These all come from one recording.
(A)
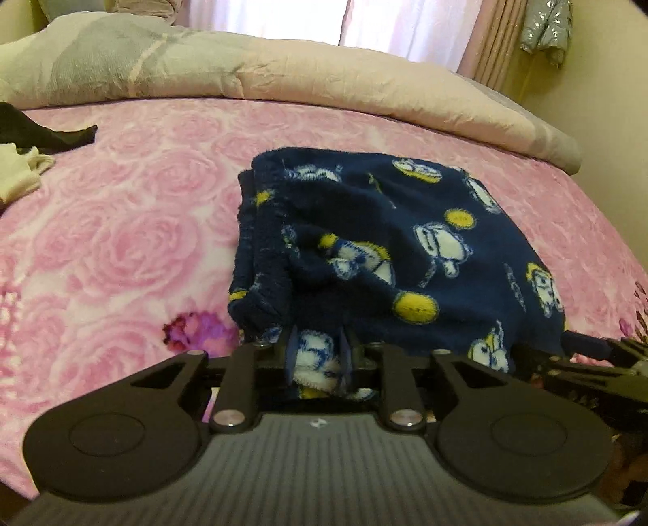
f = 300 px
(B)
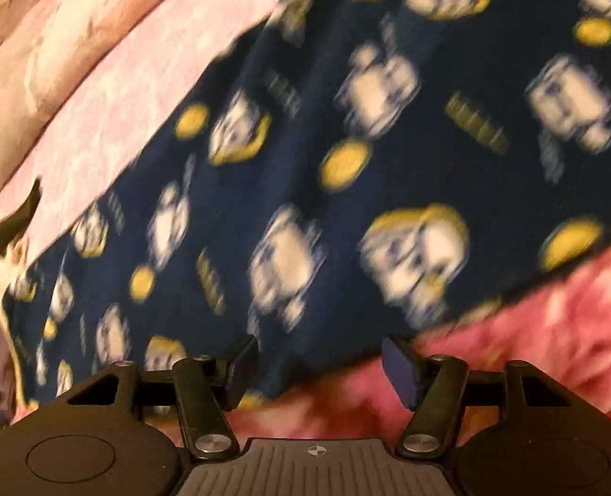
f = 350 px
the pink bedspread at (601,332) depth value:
105 mm
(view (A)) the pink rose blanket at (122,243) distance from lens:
252 mm
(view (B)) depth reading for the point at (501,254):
136 mm
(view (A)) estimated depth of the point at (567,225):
483 mm
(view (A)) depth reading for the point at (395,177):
263 mm
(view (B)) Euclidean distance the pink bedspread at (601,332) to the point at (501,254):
59 mm
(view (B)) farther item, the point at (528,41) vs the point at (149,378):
the point at (528,41)
